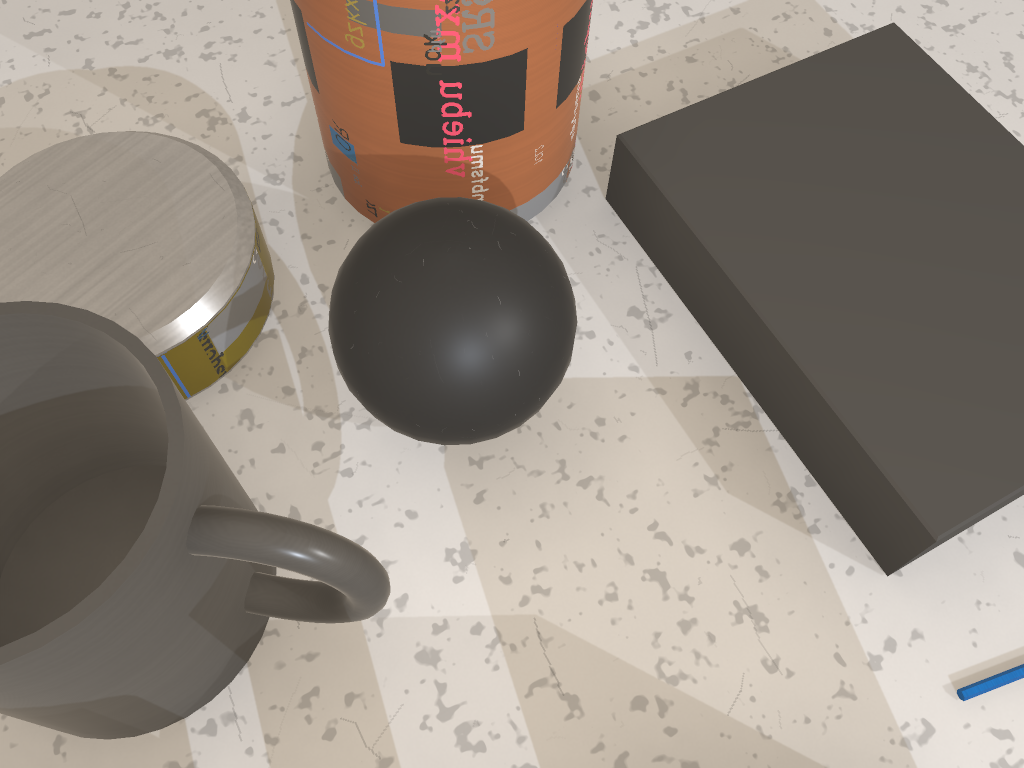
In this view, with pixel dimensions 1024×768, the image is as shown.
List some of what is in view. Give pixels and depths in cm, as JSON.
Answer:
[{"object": "can", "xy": [141, 246], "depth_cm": 25.1}, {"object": "box", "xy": [854, 275], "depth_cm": 25.5}]

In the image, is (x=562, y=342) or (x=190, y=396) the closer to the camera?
(x=562, y=342)

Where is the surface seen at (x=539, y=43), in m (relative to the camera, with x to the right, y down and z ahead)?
(0.007, -0.088, 0.231)

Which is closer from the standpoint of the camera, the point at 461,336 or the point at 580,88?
the point at 461,336

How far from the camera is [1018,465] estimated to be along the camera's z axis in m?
0.229

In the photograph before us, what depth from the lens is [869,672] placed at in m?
0.235

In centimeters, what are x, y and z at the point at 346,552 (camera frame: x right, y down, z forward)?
(-3.3, 3.4, 17.9)

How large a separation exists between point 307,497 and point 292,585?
41mm

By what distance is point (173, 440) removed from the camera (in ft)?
0.559

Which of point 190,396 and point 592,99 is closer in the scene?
point 190,396

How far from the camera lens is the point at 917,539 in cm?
22.6

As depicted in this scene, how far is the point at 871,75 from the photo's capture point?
0.293 meters

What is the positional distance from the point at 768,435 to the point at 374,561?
5.25 inches

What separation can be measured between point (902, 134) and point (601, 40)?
12.1 cm

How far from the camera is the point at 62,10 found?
0.344 m

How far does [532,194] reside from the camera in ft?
0.932

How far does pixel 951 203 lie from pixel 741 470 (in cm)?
10.3

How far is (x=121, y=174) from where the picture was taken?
263 millimetres
